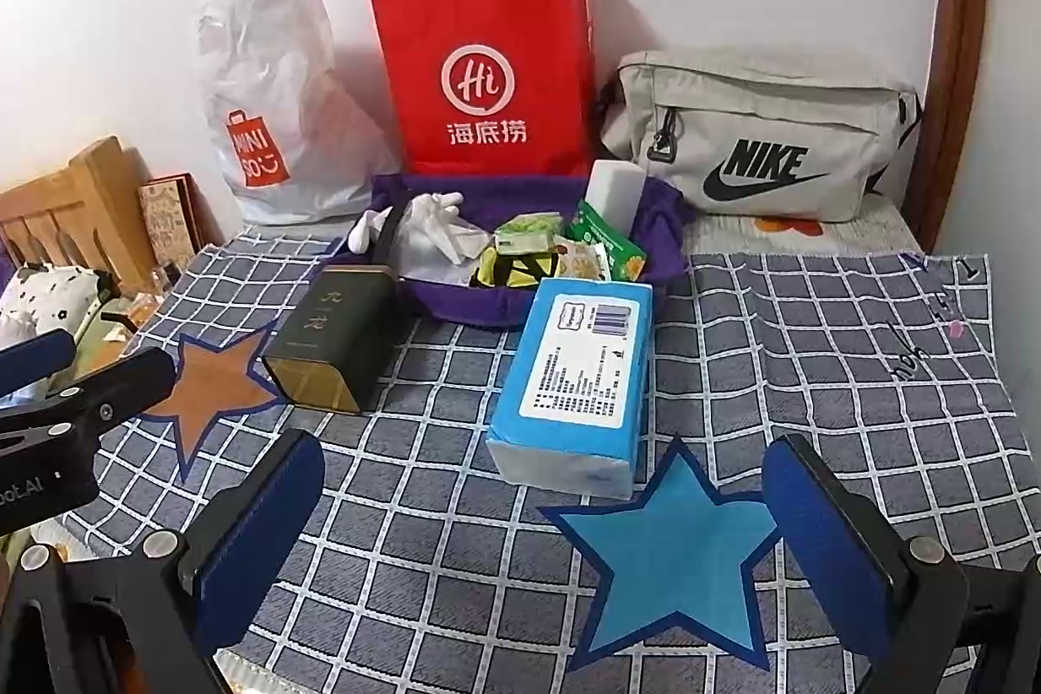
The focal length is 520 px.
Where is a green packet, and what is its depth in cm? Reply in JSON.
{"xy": [587, 227], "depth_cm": 51.0}
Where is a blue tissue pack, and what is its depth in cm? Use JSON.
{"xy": [564, 429], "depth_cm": 30.3}
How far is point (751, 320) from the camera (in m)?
0.419
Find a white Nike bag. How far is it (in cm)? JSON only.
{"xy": [746, 136], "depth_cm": 51.0}
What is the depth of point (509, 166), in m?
0.608
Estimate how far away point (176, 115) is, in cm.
75.9
